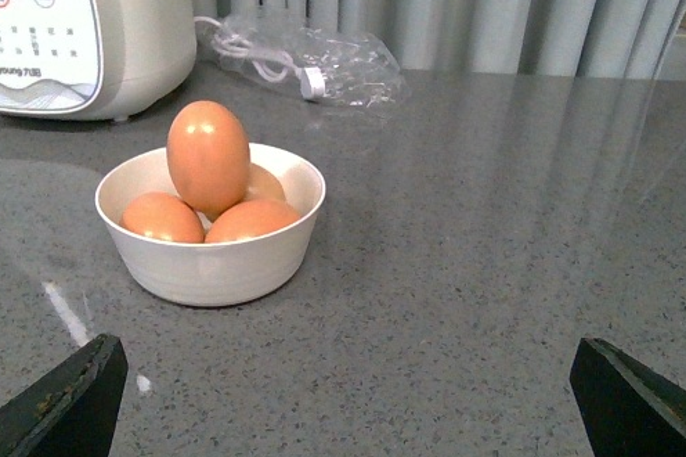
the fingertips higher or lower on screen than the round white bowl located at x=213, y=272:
lower
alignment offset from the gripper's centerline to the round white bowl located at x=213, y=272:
left by 0.05 m; down by 0.07 m
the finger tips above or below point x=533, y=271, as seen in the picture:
below
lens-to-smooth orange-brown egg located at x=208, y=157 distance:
0.27 m
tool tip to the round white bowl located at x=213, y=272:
0.16 m
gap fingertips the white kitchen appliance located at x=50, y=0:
0.41 m
